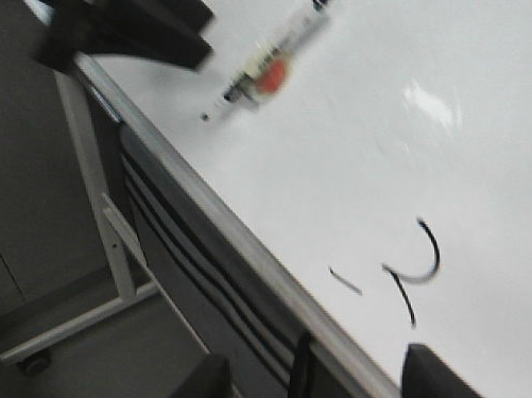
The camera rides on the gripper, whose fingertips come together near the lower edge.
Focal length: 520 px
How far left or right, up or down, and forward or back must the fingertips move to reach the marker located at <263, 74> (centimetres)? The move is 3.9 cm left, 5.2 cm up and 31.7 cm forward.
